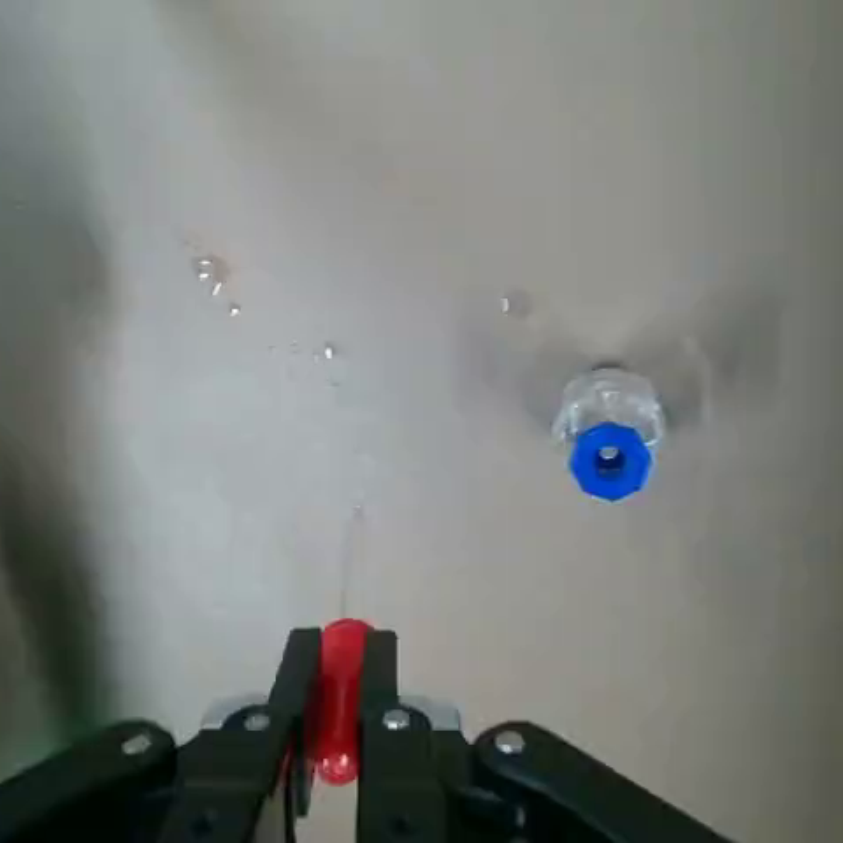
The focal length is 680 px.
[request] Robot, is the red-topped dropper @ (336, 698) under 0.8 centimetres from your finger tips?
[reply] No.
